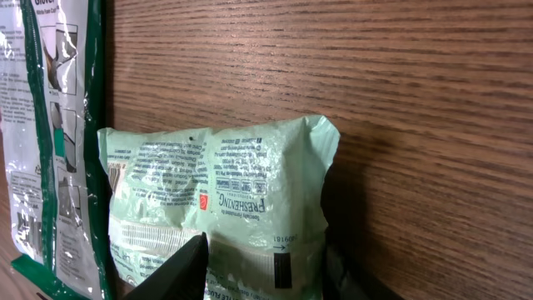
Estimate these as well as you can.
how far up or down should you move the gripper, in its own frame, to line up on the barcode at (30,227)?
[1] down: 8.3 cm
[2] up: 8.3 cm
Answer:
1
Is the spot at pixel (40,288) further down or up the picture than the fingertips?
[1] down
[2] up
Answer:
1
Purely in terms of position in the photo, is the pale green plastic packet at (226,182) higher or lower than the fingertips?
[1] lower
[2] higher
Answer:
2
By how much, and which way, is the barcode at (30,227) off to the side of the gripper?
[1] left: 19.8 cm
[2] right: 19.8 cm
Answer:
1
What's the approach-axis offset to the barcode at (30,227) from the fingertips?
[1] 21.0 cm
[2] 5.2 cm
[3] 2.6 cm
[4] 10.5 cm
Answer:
4
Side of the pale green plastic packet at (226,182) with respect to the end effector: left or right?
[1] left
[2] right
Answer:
1
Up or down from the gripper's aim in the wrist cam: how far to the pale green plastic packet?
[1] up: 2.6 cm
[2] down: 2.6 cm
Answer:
1
